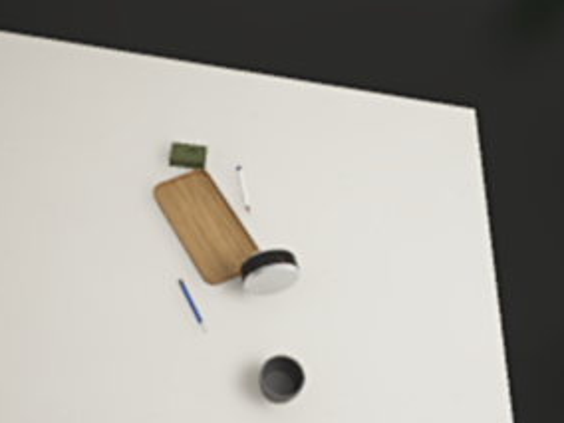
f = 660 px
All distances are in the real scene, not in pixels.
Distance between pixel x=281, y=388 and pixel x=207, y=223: 29 cm
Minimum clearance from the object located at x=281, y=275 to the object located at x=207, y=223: 1 cm
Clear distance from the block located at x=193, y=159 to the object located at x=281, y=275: 22 cm
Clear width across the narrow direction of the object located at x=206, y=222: 10 cm
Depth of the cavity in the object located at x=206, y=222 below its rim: 1 cm
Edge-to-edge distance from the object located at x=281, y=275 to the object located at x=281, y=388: 11 cm
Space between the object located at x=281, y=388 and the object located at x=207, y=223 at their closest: 15 cm
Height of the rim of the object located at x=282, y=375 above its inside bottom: 4 cm
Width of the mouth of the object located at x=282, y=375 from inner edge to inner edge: 6 cm
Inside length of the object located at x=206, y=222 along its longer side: 20 cm
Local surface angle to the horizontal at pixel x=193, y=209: 0°
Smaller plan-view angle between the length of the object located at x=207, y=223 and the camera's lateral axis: 58°
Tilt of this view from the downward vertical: 37°
